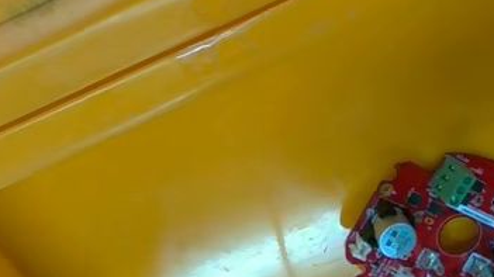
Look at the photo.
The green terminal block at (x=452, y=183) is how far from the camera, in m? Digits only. 0.23
